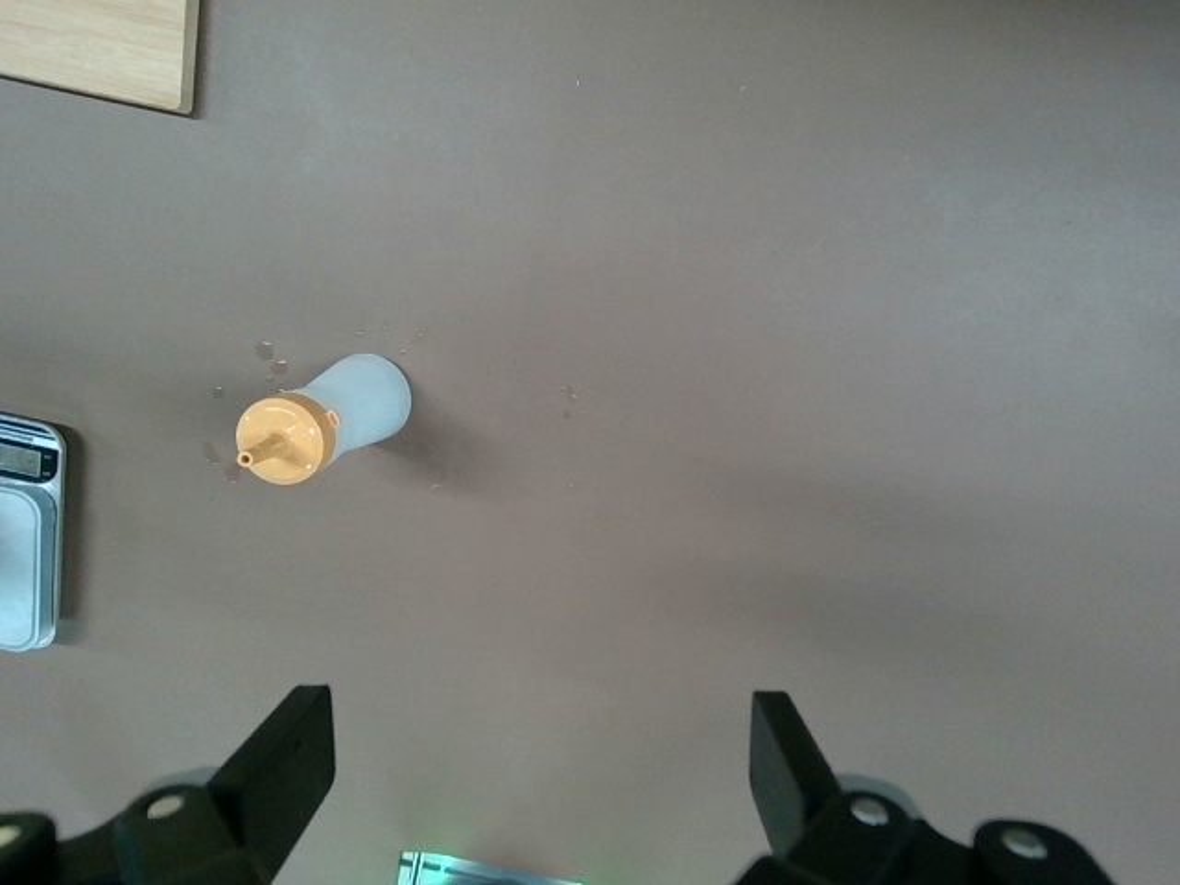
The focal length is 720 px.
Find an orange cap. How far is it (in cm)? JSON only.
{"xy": [284, 432], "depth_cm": 41.5}
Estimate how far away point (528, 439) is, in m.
0.581
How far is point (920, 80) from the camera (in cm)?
50.9
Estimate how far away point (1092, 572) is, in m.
0.592
